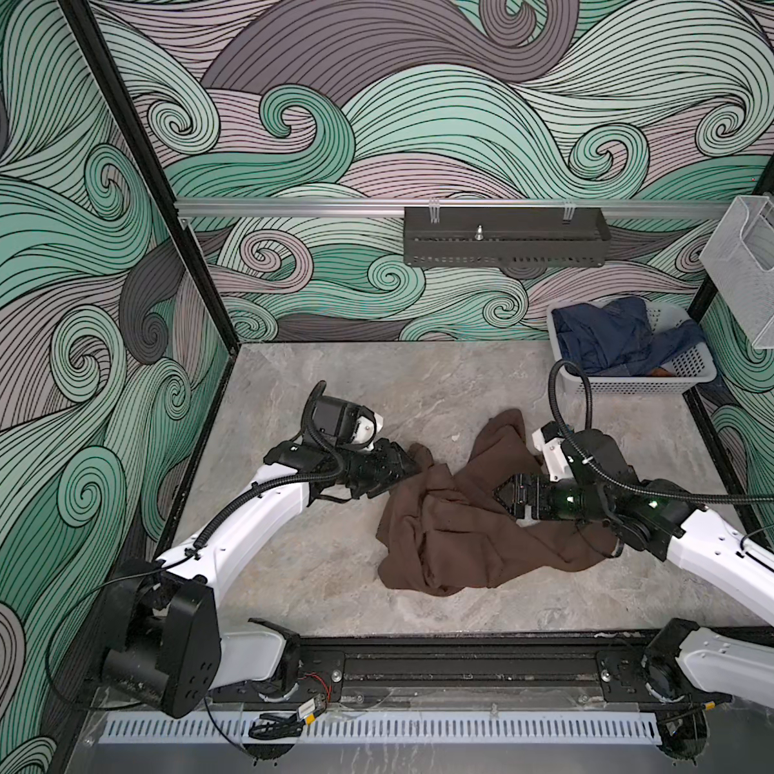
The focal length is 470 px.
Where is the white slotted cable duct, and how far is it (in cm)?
(305, 727), 70.6 cm
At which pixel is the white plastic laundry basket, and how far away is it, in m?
(607, 346), 1.138 m
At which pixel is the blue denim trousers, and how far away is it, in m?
(616, 337), 1.149 m
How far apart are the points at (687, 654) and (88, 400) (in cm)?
97.4
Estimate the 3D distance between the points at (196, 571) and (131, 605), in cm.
5.5
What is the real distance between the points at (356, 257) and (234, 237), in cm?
27.2
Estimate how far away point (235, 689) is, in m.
0.733
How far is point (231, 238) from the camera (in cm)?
105.5
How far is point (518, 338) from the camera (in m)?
1.279
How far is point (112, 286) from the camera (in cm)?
82.4
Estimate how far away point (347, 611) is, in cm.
81.7
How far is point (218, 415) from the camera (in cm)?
109.8
